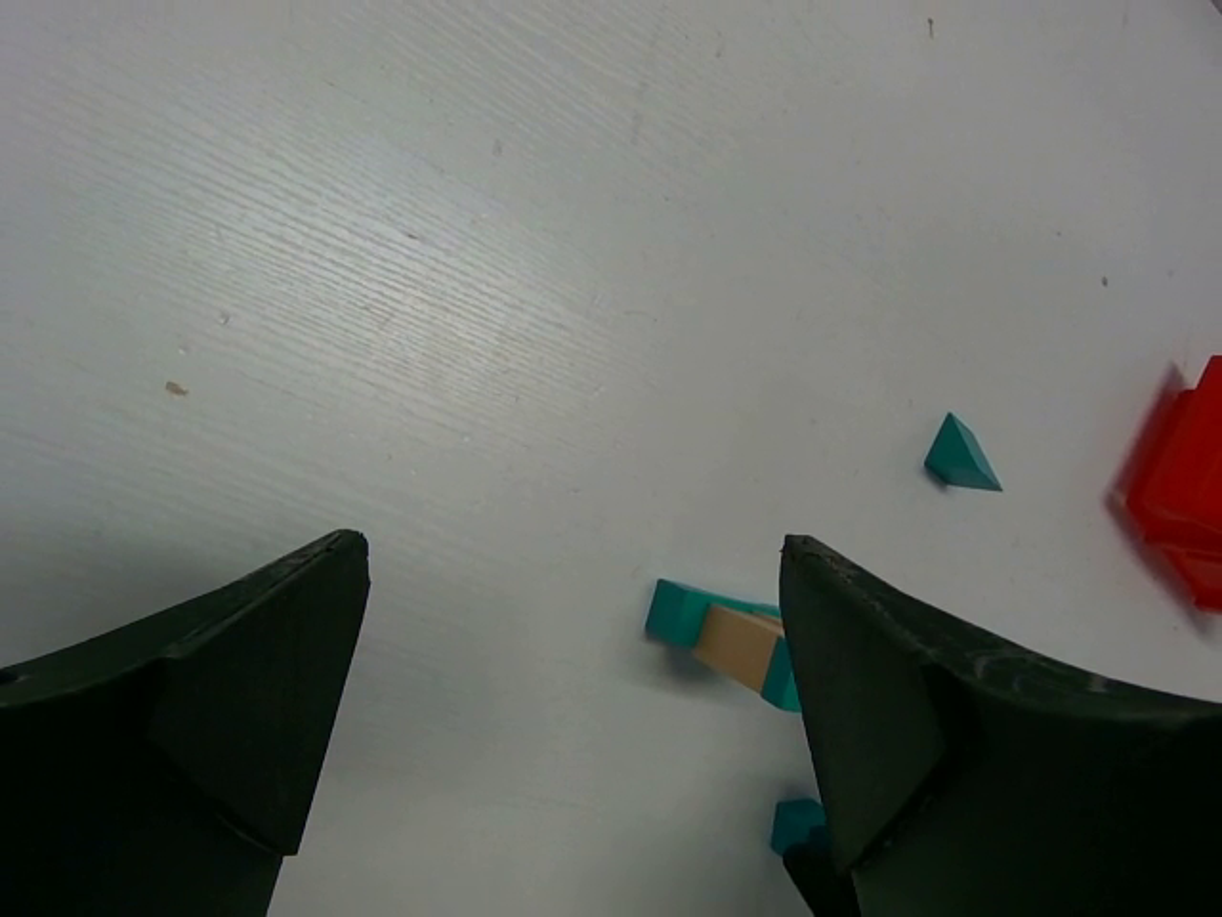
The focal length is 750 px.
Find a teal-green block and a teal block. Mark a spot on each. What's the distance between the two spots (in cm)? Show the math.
Teal-green block: pixel (799, 820), depth: about 38.1 cm
Teal block: pixel (957, 459), depth: about 40.5 cm
Gap in the image plane: about 20.7 cm
Depth gap = 40.5 - 38.1 = 2.4 cm
Straight-line distance = sqrt(gap in the image plane^2 + depth gap^2) = sqrt(20.7^2 + 2.4^2) = 20.8 cm
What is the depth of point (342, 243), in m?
0.278
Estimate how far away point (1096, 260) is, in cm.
47.2
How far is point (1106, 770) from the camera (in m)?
0.053
